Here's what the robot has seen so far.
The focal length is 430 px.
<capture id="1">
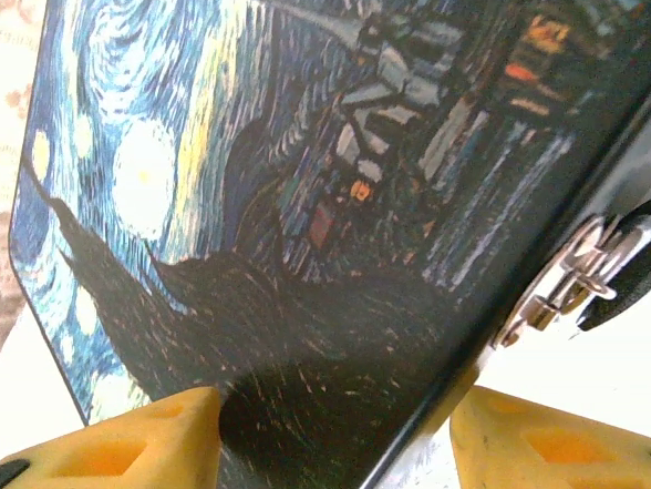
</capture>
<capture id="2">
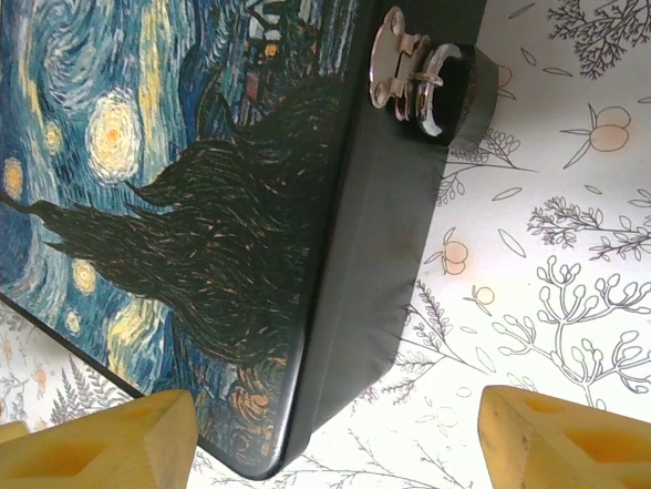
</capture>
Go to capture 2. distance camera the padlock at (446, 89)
About 12.8 cm
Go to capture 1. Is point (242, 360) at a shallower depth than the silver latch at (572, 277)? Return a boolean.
False
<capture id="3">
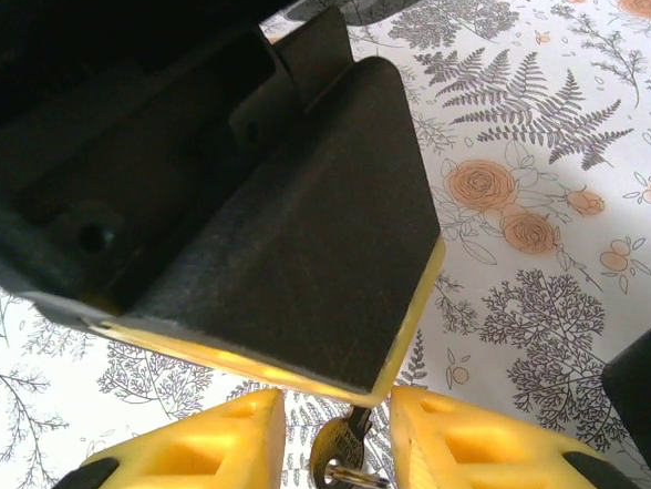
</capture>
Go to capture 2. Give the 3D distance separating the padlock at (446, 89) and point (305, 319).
About 8.0 cm
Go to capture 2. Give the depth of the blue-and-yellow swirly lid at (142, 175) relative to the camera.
About 13.9 cm
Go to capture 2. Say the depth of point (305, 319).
About 11.1 cm
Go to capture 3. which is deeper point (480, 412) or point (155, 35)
Point (480, 412)
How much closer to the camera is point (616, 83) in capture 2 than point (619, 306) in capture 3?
6.2 cm
